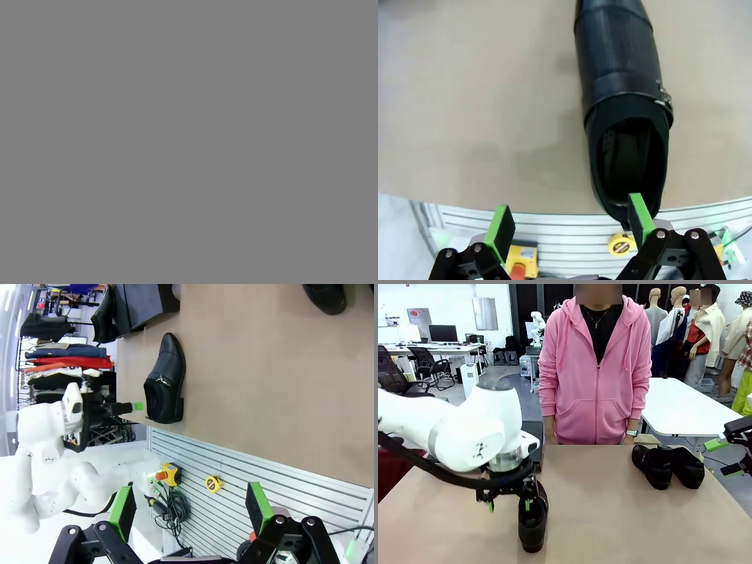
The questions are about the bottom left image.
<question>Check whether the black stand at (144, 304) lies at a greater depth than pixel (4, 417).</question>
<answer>No.</answer>
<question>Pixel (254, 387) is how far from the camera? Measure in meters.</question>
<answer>0.423 m.</answer>
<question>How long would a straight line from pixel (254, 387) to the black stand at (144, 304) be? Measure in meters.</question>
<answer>0.472 m.</answer>
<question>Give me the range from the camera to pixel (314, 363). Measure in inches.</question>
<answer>12.4 in.</answer>
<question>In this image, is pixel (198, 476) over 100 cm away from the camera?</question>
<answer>No.</answer>
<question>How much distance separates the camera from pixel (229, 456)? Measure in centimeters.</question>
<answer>67.7 cm.</answer>
